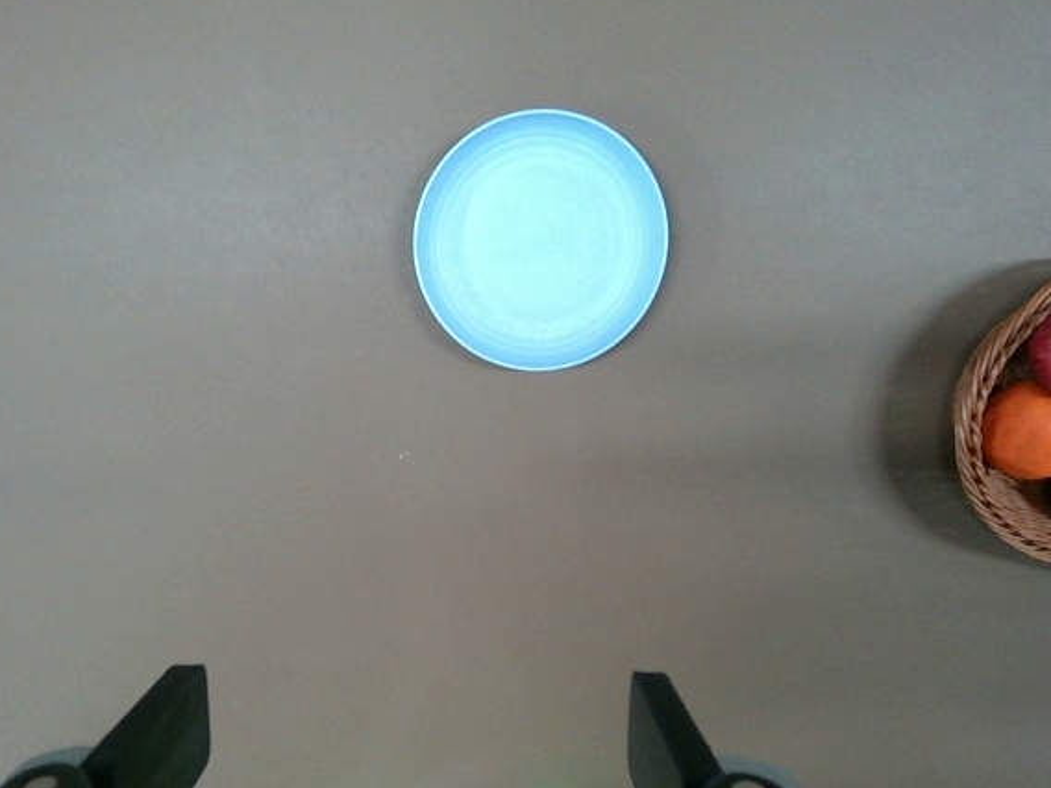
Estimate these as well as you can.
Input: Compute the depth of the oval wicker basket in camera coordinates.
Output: The range from the camera to the oval wicker basket is 22.2 inches.
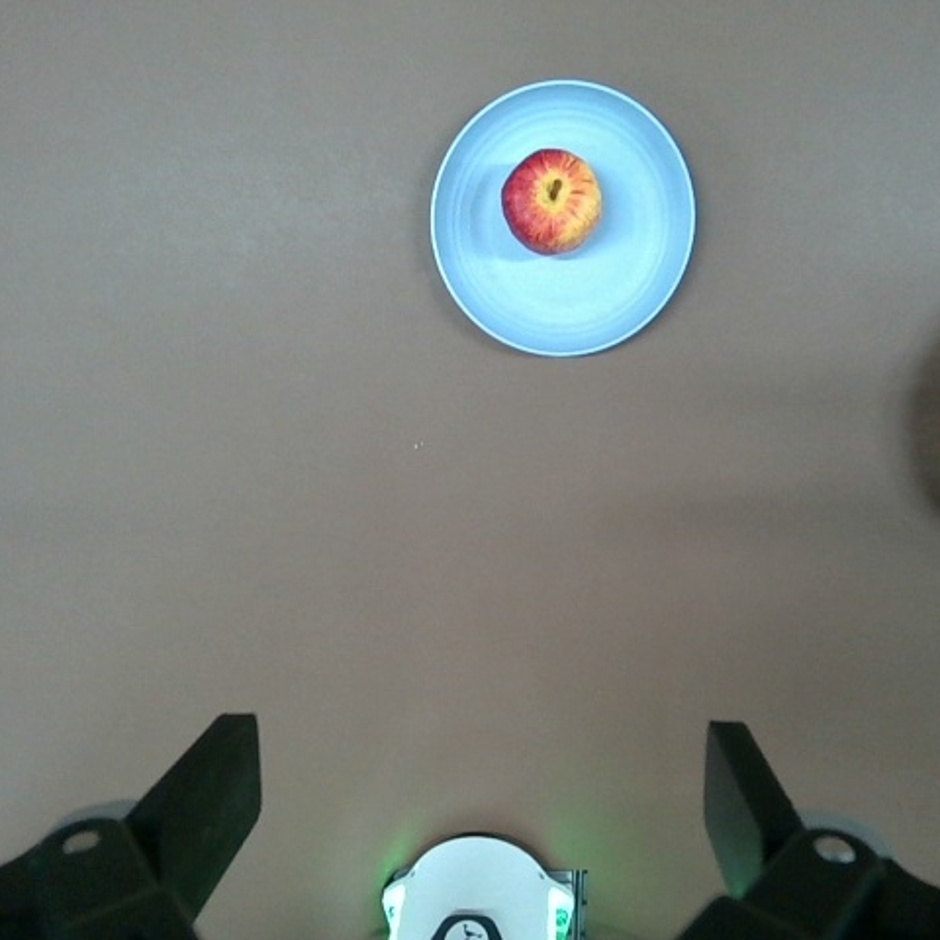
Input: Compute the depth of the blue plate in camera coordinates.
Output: The range from the camera to the blue plate is 23.6 inches.
